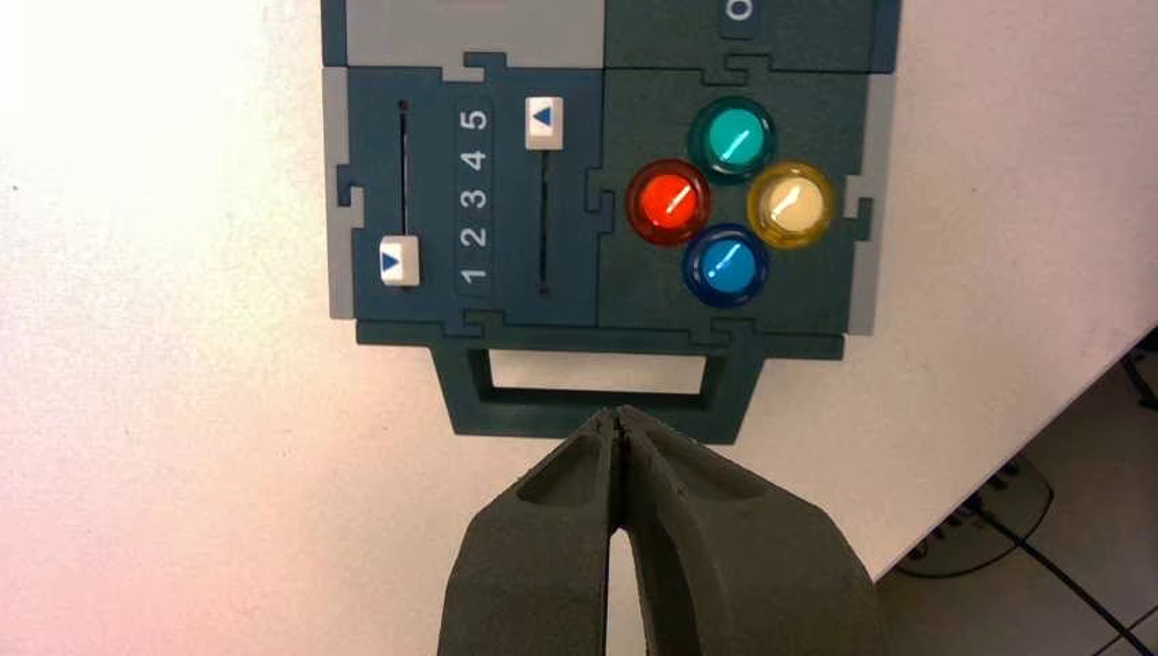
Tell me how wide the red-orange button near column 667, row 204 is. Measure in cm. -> 3 centimetres.
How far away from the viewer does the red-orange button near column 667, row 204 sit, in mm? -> 225 millimetres.
